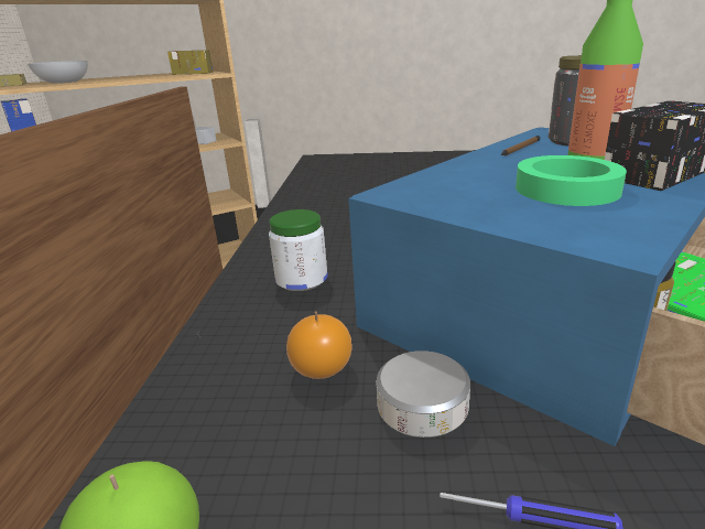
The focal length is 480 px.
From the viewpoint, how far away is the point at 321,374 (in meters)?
0.468

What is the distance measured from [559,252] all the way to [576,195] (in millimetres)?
115

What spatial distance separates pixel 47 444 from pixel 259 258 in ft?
1.500

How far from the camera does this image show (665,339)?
0.352 meters

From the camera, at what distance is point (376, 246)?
50.0 cm

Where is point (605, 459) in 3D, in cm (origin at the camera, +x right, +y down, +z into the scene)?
(20.5, 15.8, 37.5)

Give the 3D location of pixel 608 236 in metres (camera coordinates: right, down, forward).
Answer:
(0.210, -0.023, 0.380)

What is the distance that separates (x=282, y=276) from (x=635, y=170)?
44.1cm

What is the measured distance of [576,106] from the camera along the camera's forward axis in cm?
55.9

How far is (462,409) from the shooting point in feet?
1.339

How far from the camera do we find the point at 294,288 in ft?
2.145

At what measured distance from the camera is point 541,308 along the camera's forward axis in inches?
15.28

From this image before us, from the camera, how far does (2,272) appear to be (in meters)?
0.723

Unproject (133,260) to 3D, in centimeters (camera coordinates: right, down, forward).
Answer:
(-47.2, -0.8, 106.9)

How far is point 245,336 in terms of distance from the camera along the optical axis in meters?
0.570
